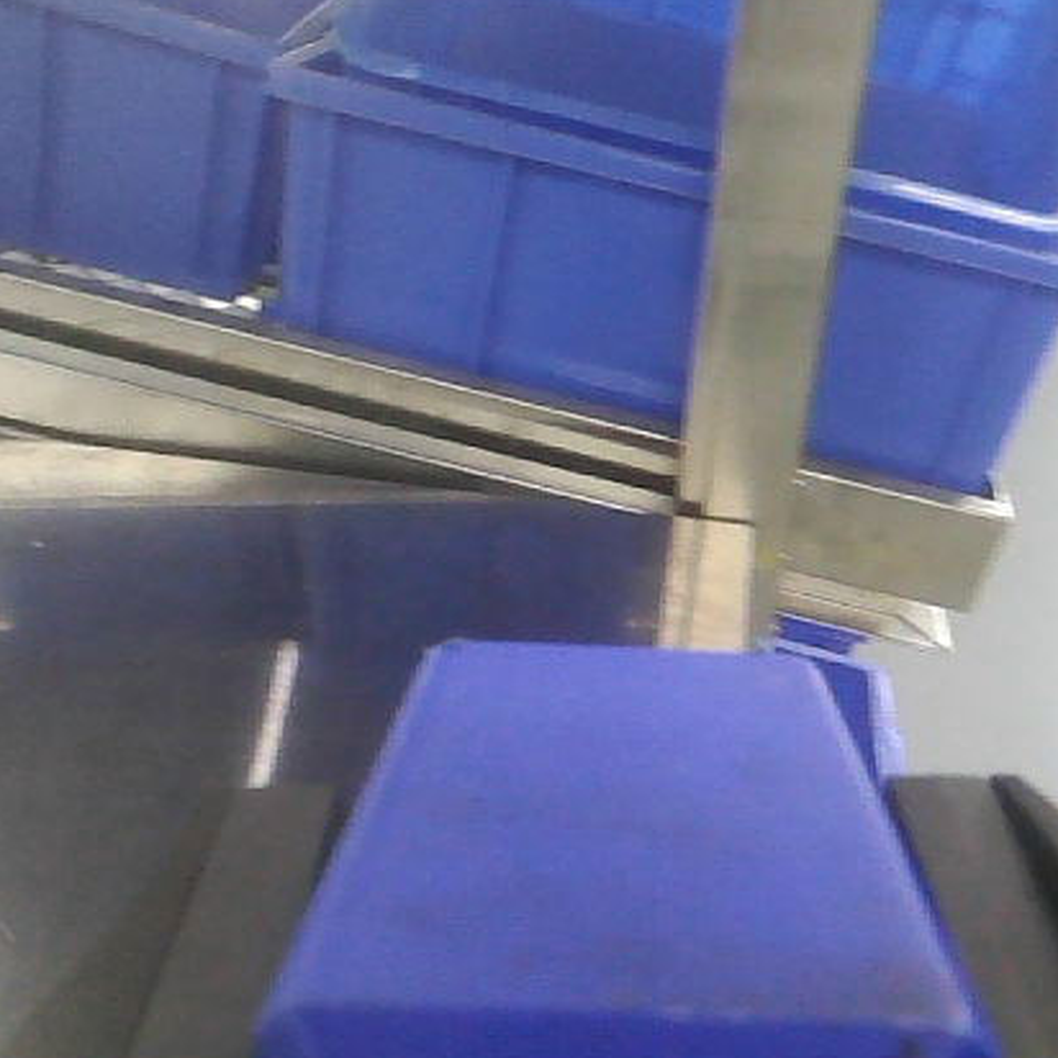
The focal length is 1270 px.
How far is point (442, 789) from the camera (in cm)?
9.6
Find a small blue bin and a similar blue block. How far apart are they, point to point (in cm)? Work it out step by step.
Small blue bin: pixel (597, 37), depth ≈ 96.5 cm
Similar blue block: pixel (620, 936), depth ≈ 7.8 cm
Difference in the image plane ≈ 39.2 cm
Depth difference = 96.5 − 7.8 = 88.7 cm
Straight-line distance = √(difference in the image plane² + depth difference²) = √(39.2² + 88.7²) = 97.0 cm
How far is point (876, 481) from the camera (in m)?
0.740
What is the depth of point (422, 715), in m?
0.109
